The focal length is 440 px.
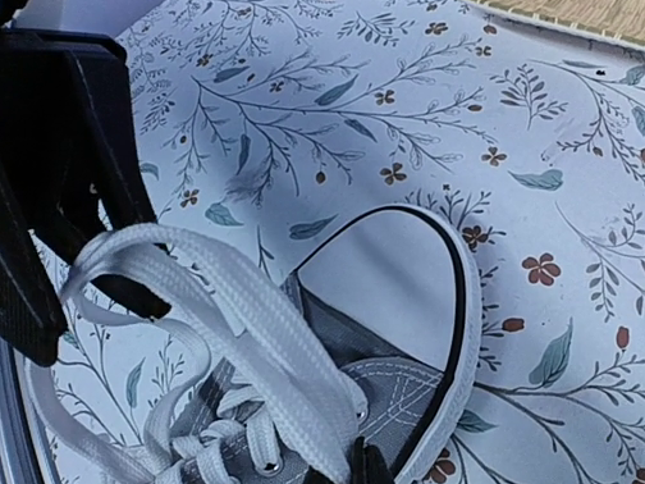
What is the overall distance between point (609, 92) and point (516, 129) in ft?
0.224

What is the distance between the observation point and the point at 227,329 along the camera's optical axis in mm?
89

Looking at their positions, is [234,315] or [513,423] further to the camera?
[513,423]

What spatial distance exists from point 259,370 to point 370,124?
0.196m

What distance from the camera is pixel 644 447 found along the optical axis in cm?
12.4

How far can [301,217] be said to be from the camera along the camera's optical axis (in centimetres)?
23.6

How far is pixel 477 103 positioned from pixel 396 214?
4.53 inches

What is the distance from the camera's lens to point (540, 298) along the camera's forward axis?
170mm

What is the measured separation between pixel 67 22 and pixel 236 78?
0.384 metres

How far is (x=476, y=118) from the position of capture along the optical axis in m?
0.230

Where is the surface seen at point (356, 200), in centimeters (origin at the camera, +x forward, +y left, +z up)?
(22.9, -1.8, 2.2)

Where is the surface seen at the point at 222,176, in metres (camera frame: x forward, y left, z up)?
(0.274, 0.065, 0.042)

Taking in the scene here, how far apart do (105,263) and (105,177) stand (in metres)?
0.024

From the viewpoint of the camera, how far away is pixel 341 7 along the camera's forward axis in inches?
13.25

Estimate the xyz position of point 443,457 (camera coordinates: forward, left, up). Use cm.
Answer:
(15.3, -4.7, -8.5)

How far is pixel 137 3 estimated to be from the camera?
0.542m

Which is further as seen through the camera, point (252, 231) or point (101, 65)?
point (252, 231)

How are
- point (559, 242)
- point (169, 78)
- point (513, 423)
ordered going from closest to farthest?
1. point (513, 423)
2. point (559, 242)
3. point (169, 78)

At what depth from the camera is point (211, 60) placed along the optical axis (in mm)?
359

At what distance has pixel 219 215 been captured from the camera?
25.7cm

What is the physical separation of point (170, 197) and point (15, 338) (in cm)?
21.5

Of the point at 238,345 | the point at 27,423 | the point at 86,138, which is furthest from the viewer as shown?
the point at 27,423

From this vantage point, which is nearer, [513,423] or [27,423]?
[513,423]
